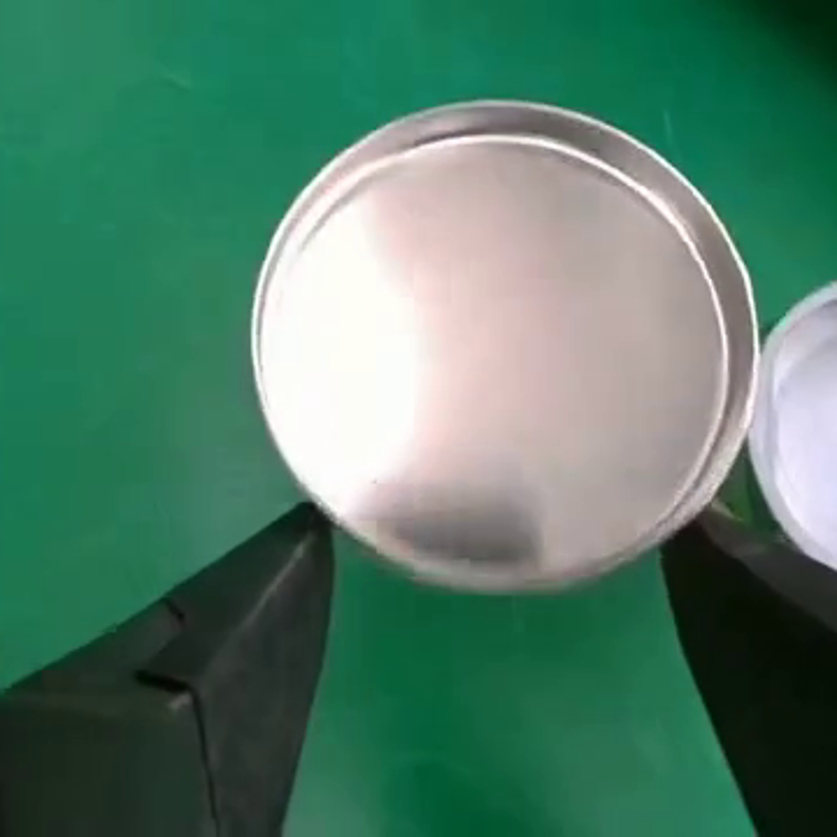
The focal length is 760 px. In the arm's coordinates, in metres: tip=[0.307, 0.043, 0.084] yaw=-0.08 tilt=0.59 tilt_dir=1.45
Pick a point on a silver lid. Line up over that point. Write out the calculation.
Silver lid: at (489, 328)
Going straight down, the gripper lands at: (518, 545)
Offset right in the image ≈ -0.004 m
Offset up in the image ≈ 0.030 m
Image right, in the arm's axes = (cos(yaw), sin(yaw)) = (cos(-0.08), sin(-0.08)) = (0.997, -0.080)
Image up, in the arm's axes = (-sin(yaw), cos(yaw)) = (0.080, 0.997)
Move = offset right × image right + offset up × image up = -0.004 × (0.997, -0.080) + 0.030 × (0.080, 0.997) = (-0.002, 0.030) m
Target = tip + move = (0.307, 0.043) + (-0.002, 0.030) = (0.305, 0.073) m
Distance to move = √((-0.002)² + 0.030²) = 0.030 m
Already lined up (within 0.02 m)? 0.030 ≥ 0.02, so no
